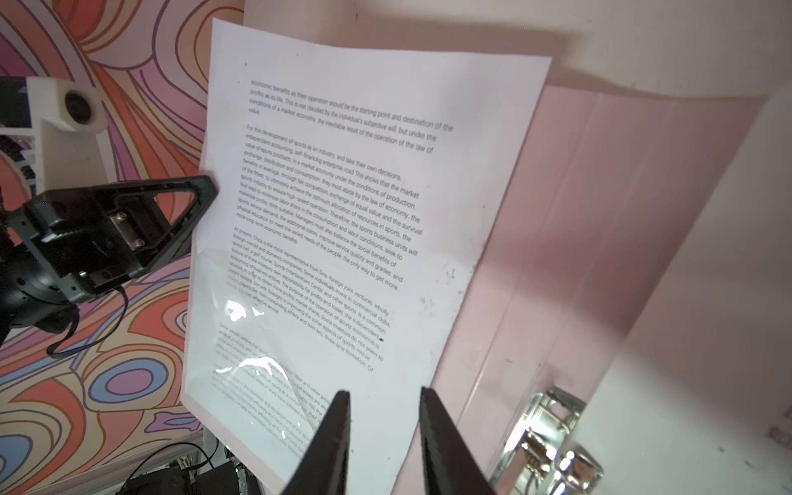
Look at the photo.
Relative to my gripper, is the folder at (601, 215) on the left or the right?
Right.
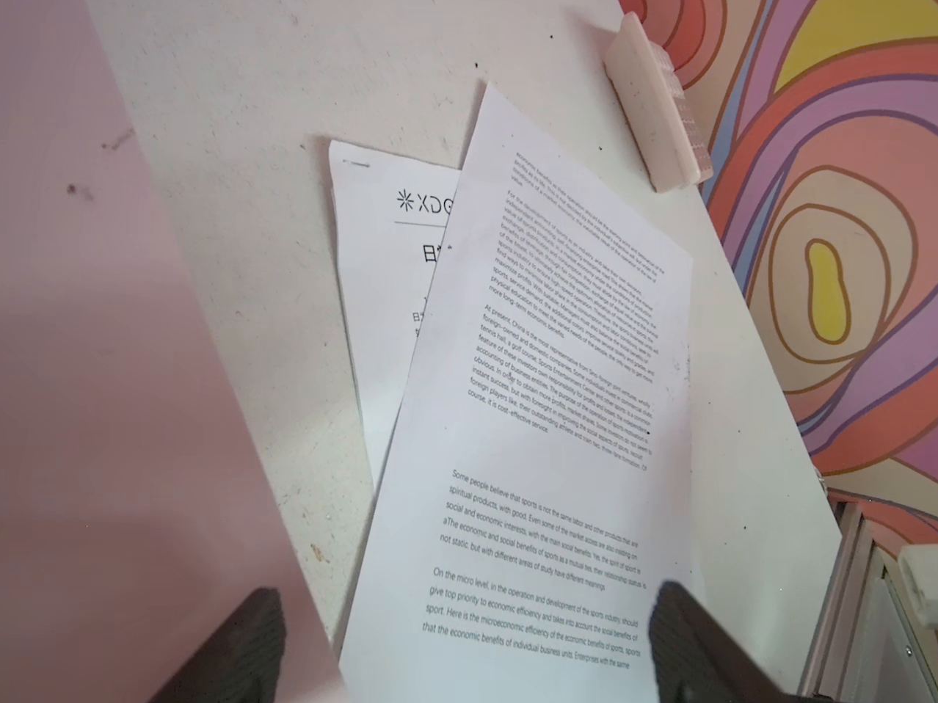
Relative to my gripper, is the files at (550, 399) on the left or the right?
Right.
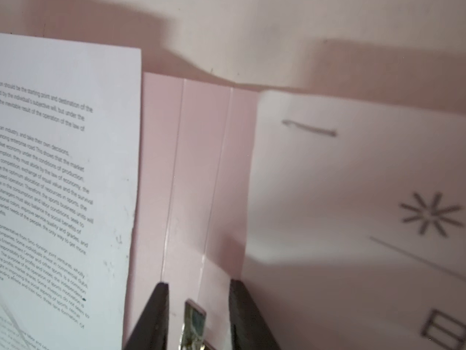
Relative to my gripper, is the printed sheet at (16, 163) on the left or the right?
Left.
